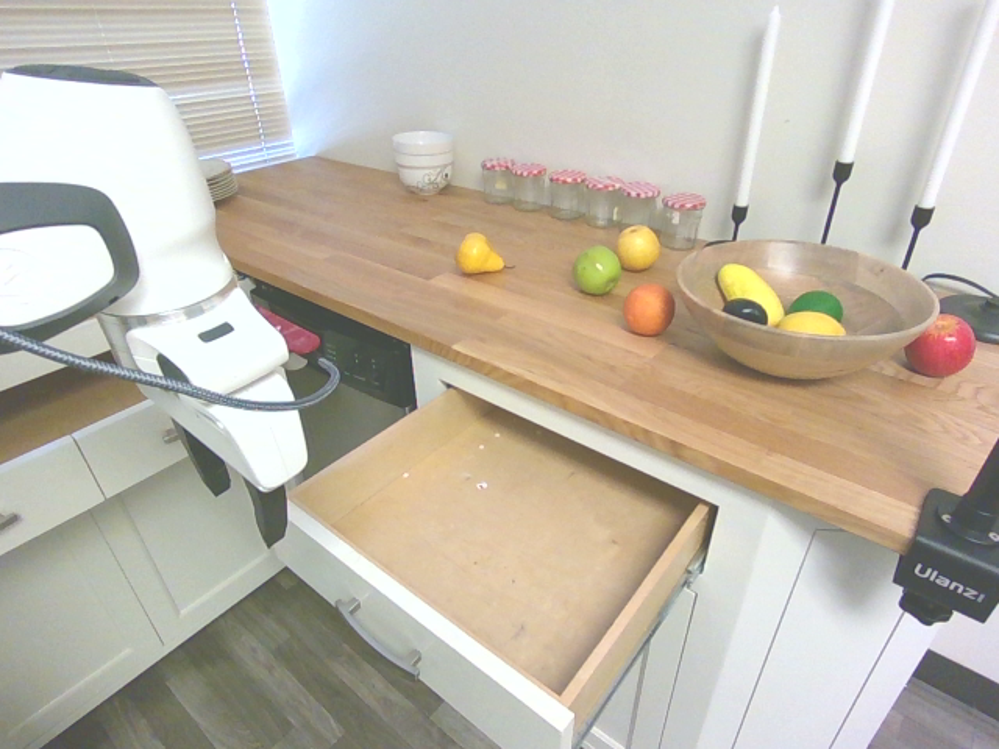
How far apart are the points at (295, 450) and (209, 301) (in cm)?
11.3
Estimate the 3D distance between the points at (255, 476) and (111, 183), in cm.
19.6
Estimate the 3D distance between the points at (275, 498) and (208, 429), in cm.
7.9
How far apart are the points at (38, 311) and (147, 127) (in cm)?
11.6
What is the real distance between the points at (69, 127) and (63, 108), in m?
0.009
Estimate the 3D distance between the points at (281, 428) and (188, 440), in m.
0.16
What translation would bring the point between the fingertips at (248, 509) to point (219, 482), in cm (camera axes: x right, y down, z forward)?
-3.3, -2.1, 1.5
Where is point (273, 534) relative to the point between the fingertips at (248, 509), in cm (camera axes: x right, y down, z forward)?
3.4, 1.4, -3.1
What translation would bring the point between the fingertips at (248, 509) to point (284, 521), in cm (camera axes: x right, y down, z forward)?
4.2, 0.4, -2.8
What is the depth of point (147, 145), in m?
0.34
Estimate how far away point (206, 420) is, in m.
0.43
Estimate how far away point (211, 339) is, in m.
0.38
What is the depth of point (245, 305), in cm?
41.2
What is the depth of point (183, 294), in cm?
37.8
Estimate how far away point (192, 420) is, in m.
0.45
